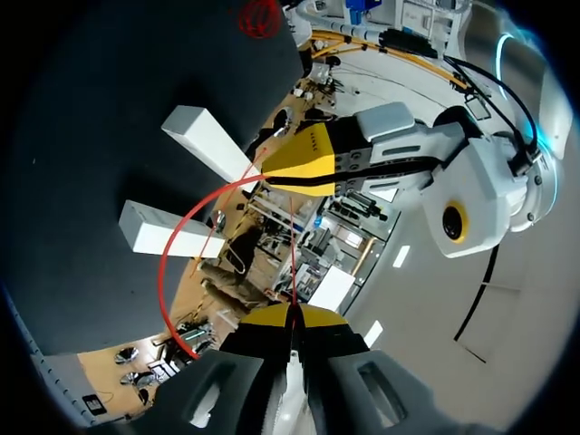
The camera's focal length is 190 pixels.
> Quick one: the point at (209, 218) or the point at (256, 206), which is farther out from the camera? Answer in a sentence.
Of the point at (256, 206) and the point at (209, 218), the one sitting further away is the point at (256, 206).
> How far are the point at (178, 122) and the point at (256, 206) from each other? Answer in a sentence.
A straight line from the point at (178, 122) to the point at (256, 206) would be 6.8 ft long.
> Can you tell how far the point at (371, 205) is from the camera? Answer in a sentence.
By my estimate, the point at (371, 205) is 12.7 ft from the camera.
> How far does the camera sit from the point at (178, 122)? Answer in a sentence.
By my estimate, the point at (178, 122) is 0.9 ft from the camera.
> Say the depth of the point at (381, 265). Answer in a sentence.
The point at (381, 265) has a depth from the camera of 17.5 ft.
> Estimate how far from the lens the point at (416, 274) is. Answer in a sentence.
Measured from the camera, the point at (416, 274) is 9.4 ft away.
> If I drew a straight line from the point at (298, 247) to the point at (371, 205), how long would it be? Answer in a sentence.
distance from the point at (298, 247) to the point at (371, 205) is roughly 8.3 ft
